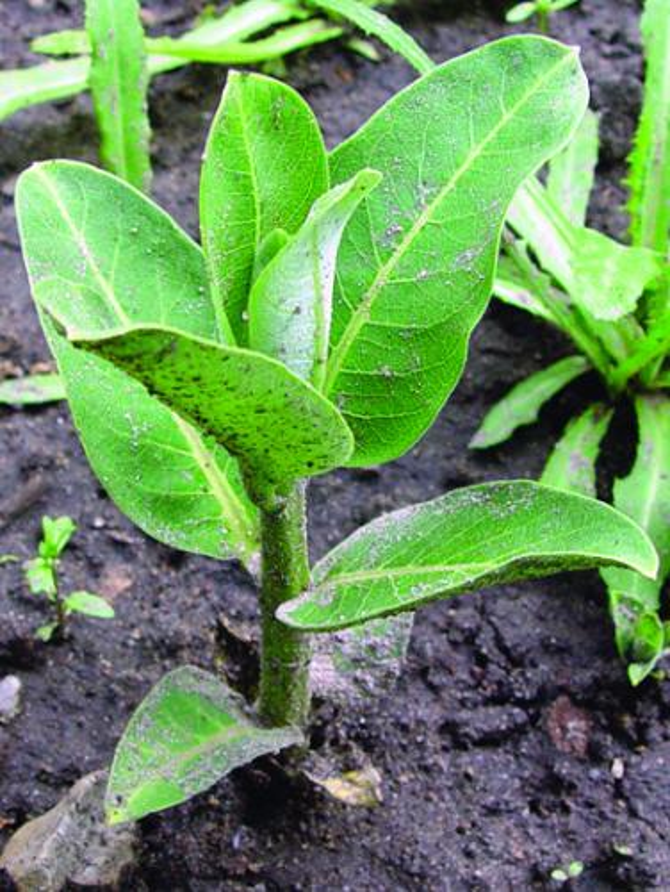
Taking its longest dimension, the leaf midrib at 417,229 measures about 8.4 centimetres.
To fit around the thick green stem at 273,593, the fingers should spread 1.2 centimetres.
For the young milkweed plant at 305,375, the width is 13.2 centimetres.
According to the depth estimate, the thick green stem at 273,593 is 41.0 centimetres from the camera.
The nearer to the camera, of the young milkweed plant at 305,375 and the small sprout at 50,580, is the young milkweed plant.
